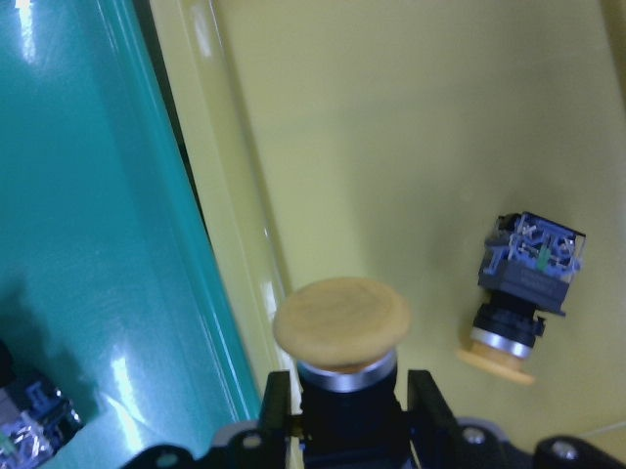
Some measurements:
Estimate the extra distance from the camera to the spot at column 1, row 376 compared with the spot at column 371, row 375.
A: 8 cm
B: 18 cm
C: 40 cm
D: 4 cm
A
Is the spot at column 519, row 127 farther from the camera than the spot at column 176, row 84?
A: Yes
B: No
A
What distance is the spot at column 468, row 271 from the camera at?
A: 24 cm
B: 40 cm
A
What is the depth value of the spot at column 3, row 264?
A: 14 cm
B: 23 cm
C: 69 cm
D: 40 cm
B
